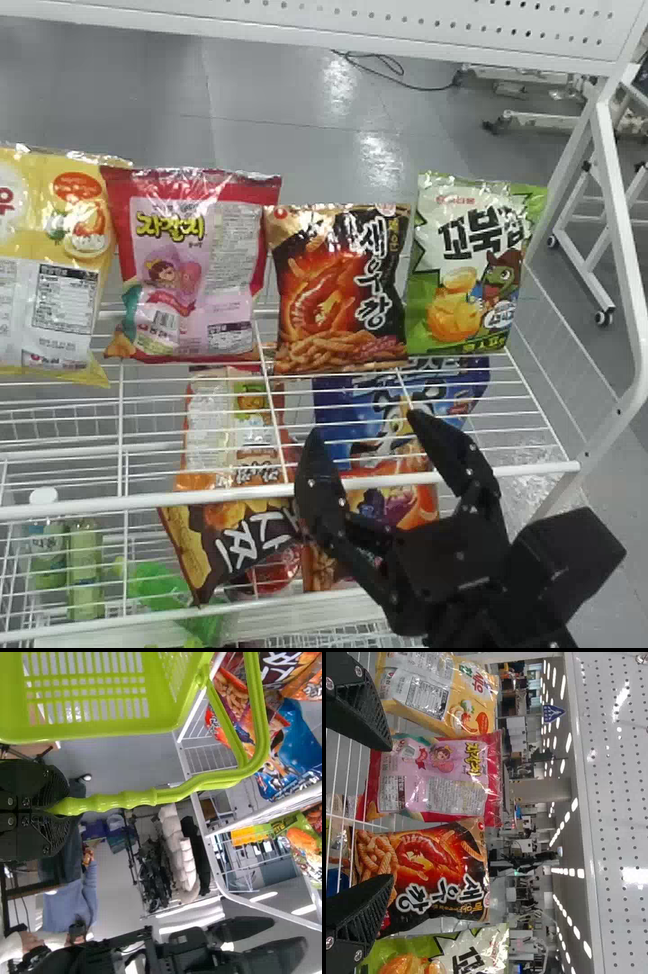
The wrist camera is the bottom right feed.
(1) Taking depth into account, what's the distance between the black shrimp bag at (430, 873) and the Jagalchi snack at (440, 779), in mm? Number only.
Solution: 149
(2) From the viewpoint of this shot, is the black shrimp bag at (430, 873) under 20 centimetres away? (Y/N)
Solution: N
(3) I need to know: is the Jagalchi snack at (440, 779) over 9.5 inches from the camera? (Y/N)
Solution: Y
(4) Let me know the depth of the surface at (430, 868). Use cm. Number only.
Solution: 39.3
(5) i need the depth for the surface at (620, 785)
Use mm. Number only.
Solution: 442
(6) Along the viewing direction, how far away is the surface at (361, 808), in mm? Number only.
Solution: 434
